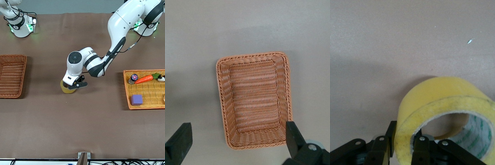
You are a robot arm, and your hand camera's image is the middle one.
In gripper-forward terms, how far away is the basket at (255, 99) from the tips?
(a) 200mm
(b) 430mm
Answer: (b) 430mm
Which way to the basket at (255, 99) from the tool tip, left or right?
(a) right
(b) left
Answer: (a) right
